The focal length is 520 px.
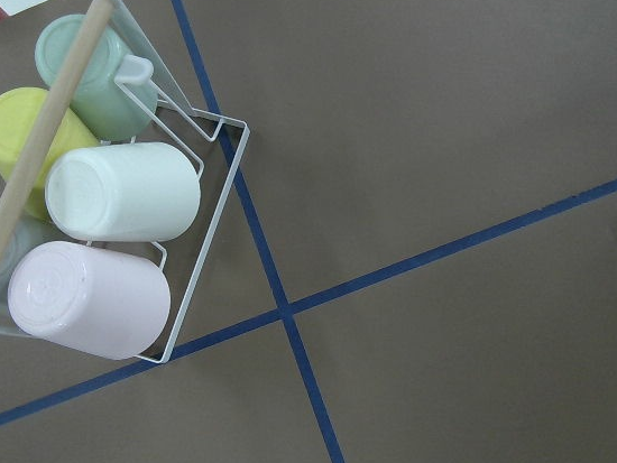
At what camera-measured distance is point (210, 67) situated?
0.52 m

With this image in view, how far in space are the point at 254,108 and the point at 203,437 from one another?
0.30m

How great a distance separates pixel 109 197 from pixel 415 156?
27.0 centimetres

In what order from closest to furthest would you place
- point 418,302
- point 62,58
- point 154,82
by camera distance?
point 62,58, point 154,82, point 418,302

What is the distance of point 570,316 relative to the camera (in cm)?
42.5

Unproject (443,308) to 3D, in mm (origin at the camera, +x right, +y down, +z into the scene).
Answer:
(113, 65, 436)

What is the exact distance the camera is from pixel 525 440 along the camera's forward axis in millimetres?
406

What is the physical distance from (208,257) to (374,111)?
0.20m

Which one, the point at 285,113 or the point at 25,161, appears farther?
the point at 285,113

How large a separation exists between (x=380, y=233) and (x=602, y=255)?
0.601 ft

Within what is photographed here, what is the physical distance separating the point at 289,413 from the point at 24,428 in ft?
0.76

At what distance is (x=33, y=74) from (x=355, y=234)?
37.3cm

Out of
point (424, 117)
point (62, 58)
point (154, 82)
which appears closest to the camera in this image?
point (62, 58)

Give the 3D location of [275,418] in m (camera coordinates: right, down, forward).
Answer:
(-0.027, 0.154, 0.428)

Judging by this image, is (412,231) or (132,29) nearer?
(132,29)

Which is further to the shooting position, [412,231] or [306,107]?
[306,107]

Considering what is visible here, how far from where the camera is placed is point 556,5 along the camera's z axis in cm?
49.4

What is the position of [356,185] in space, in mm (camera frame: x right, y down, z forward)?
(43, -41, 471)

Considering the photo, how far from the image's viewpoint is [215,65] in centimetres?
51.6

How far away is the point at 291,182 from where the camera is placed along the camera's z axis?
478 mm

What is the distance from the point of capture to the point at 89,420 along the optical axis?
44.3 centimetres

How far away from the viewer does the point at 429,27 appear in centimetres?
50.2

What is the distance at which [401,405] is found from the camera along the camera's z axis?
421 millimetres
